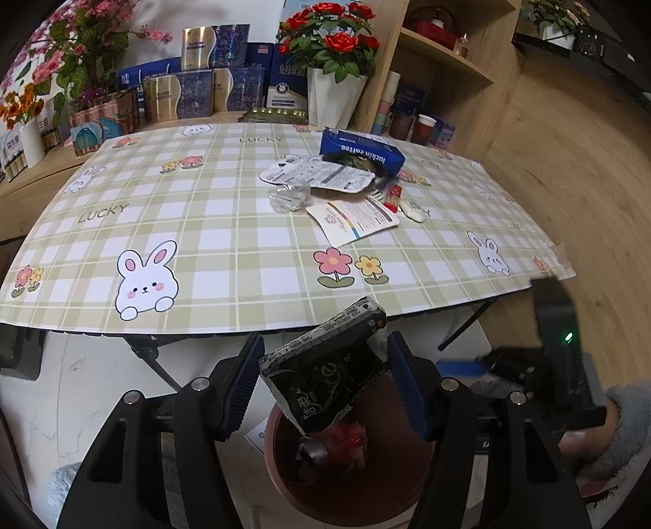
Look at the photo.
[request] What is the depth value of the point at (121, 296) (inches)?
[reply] 7
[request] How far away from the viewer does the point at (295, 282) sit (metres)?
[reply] 0.24
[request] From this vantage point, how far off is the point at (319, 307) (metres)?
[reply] 0.23
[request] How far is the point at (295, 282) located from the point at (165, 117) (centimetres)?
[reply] 80
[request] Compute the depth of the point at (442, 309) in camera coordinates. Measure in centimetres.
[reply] 26
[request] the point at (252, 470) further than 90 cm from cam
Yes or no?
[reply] No
